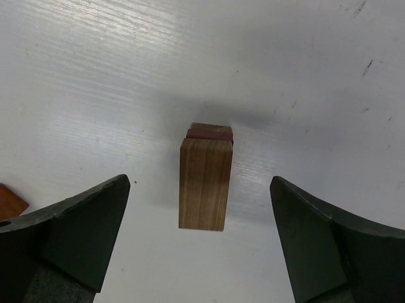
1. Which one is more in the foreground, point 217,77 or point 207,169? Return JSON.
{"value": "point 207,169"}
2. Which object lies further away from the lens, the tan block at 202,192 or point 142,290? Return JSON.
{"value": "point 142,290"}
3. Measured from the camera, is point 65,201 farther than point 210,155? Return JSON.
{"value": false}
4. the depth at point 240,290? In millimetres, please. A rough figure will do. Return JSON.
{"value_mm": 250}
5. What is the distance between the camera and point 120,277? In millimetres, please. A rough figure will do. Return JSON.
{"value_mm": 246}
6. Distance of point 65,201 relative to the tan block at 202,192? In millimetres, please. A rough figure will do. Return JSON.
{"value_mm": 74}
7. What is the true 3D distance from point 217,77 to point 210,155? In millimetres, please. A rough figure will do. Return JSON.
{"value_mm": 58}
